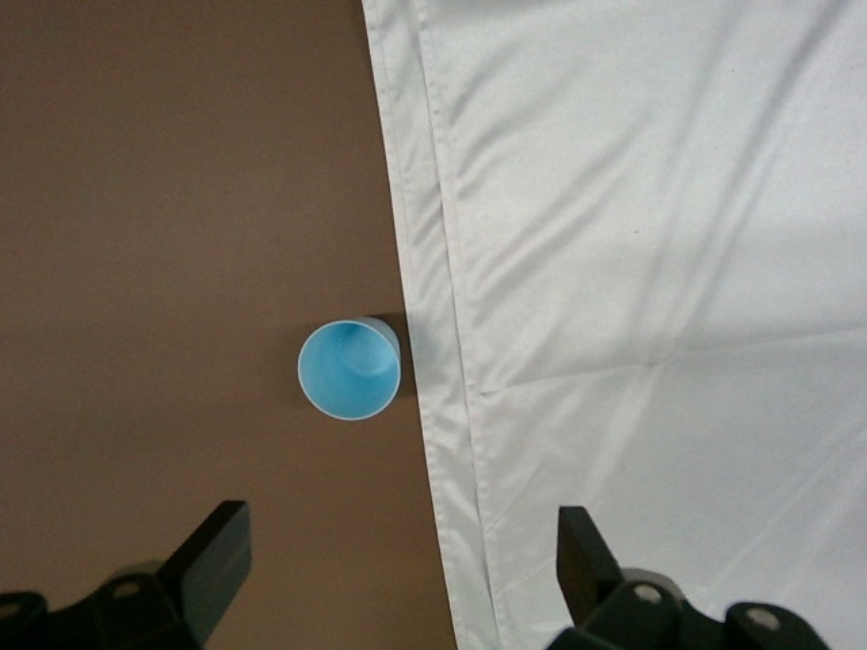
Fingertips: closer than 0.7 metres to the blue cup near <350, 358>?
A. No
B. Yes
B

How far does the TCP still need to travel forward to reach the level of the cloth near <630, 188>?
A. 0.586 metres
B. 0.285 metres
B

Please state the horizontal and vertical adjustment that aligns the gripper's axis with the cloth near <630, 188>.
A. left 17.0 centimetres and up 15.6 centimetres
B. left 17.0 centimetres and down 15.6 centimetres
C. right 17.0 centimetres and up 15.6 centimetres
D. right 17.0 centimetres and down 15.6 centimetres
C

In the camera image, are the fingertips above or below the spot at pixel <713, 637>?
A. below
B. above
B

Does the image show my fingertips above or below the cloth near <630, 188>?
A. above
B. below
B

